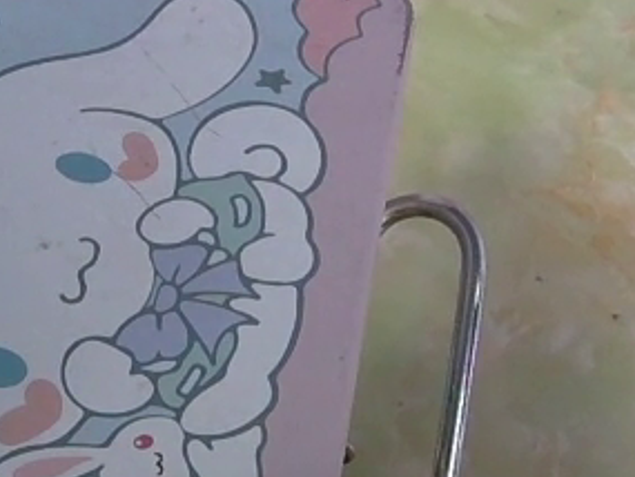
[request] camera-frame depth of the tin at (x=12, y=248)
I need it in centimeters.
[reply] 12.3
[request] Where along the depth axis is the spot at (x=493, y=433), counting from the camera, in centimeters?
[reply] 20.7
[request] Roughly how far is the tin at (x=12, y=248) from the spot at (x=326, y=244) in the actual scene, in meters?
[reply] 0.046
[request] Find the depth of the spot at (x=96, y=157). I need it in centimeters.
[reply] 13.5
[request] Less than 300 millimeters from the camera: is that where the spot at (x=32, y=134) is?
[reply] yes
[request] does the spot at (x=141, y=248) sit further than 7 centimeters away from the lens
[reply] yes
